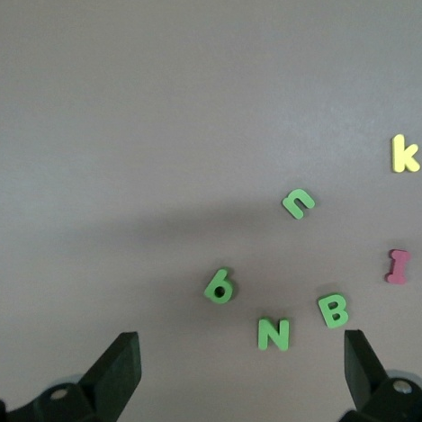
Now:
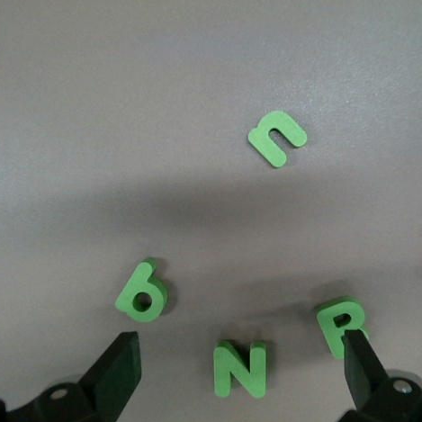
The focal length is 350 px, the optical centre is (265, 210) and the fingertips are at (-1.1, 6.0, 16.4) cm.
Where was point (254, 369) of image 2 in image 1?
[282, 333]
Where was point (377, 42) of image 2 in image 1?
[353, 153]
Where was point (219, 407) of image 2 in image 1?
[261, 356]
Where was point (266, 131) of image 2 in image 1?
[293, 200]
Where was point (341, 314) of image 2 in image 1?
[332, 302]
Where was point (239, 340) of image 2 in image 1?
[273, 317]
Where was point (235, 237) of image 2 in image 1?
[273, 257]
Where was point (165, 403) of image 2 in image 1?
[228, 353]
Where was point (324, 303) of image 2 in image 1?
[323, 295]
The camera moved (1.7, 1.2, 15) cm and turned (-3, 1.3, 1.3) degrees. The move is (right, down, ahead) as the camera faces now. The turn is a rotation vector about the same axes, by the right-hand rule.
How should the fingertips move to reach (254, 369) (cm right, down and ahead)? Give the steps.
In image 1: (282, 333)
Lens distortion: small
Without the rotation = (282, 333) rotated by (3, -1.3, -1.3) degrees = (276, 312)
Disparity in y = 312 - 369 = -57 px
Pixels from centre = 312 - 210 = 102 px
Depth = (focal length * move down - pixels from centre * move ahead) / disparity = (350 * 1.2 - 102 * 15) / (-57) = (420 - 1530) / (-57) = -1110 / (-57) = 19.5 cm
Right of the camera = (x - centre x) * depth / focal length = (254 - 265) * 19.5 / 350 = -0.6 cm
Down from the camera = (y - centre y) * depth / focal length = (369 - 210) * 19.5 / 350 = 8.9 cm
Offset = (right, down, depth) - fingertips = (-0.6, 8.9, 19.5) - (-1.1, 6.0, 16.4) = (0.5, 2.9, 3.1) cm
Between the fingers? no
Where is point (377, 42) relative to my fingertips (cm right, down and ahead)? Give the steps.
In image 1: (353, 153)
Lens distortion: small
Without the rotation = (353, 153) rotated by (3, -1.3, -1.3) degrees = (344, 132)
Disparity in y = 132 - 42 = 90 px
Pixels from centre = 132 - 210 = -78 px
Depth = (focal length * move down - pixels from centre * move ahead) / disparity = (350 * 1.2 - (-78) * 15) / 90 = (420 - (-1170)) / 90 = 1590 / 90 = 17.7 cm
Right of the camera = (x - centre x) * depth / focal length = (377 - 265) * 17.7 / 350 = 5.7 cm
Down from the camera = (y - centre y) * depth / focal length = (42 - 210) * 17.7 / 350 = -8.5 cm
Offset = (right, down, depth) - fingertips = (5.7, -8.5, 17.7) - (-1.1, 6.0, 16.4) = (6.8, -14.5, 1.3) cm
Between the fingers? no
